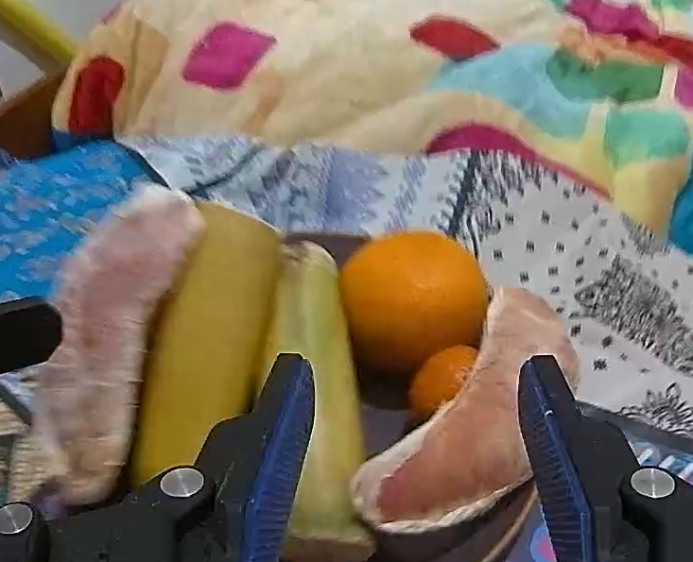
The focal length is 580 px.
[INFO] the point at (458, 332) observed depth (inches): 8.7
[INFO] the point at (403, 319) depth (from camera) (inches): 8.7
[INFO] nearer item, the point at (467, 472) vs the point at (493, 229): point at (467, 472)
